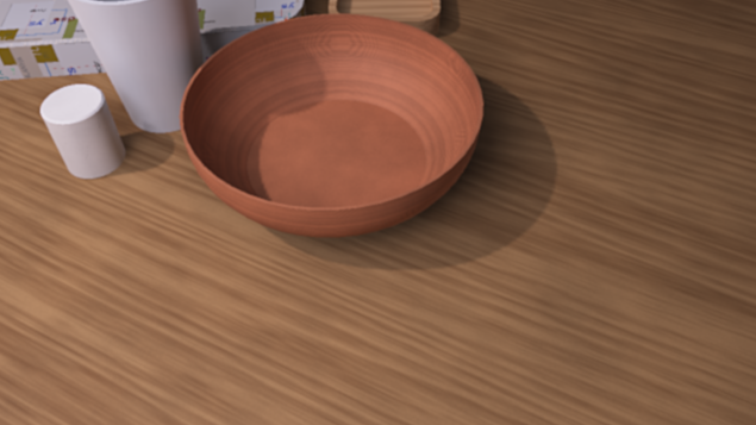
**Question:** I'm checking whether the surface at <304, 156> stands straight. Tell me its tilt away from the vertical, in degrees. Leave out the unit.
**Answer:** 90

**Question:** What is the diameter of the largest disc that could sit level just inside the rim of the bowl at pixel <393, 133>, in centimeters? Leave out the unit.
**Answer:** 15.7

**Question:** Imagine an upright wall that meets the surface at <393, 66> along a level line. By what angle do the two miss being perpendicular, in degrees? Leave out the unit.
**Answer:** 56

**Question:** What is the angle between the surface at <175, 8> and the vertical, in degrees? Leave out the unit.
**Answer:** 6

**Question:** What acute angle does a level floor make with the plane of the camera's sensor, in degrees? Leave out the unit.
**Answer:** 41

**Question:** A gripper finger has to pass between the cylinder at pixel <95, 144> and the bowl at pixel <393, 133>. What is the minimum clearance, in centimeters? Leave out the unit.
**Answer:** 4.5

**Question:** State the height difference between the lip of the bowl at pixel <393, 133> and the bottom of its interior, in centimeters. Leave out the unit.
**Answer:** 4.5

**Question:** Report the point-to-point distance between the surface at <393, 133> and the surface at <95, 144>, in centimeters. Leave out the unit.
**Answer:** 16.9

